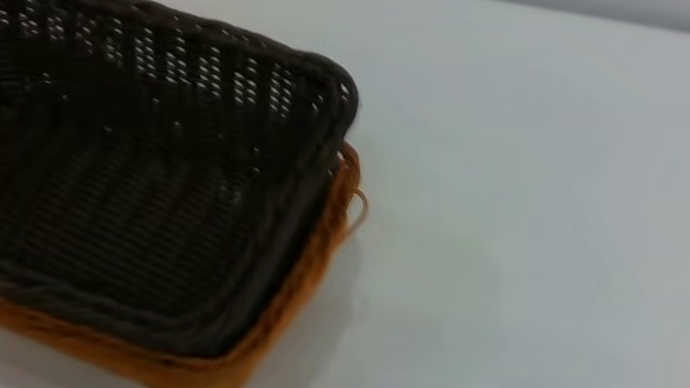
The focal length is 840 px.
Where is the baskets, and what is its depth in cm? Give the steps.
Location: (122, 228)
Edge pixels: (76, 357), (176, 10)
Span in pixels = sqrt((176 - 76)**2 + (357 - 10)**2) = 361 px
True span ~ 23.2 cm
Distance = focal length * true span / span in pixels = 840 * 23.2 / 361 = 54.0 cm
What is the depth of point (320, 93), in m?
0.53
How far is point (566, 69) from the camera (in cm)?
71.8
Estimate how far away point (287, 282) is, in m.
0.49
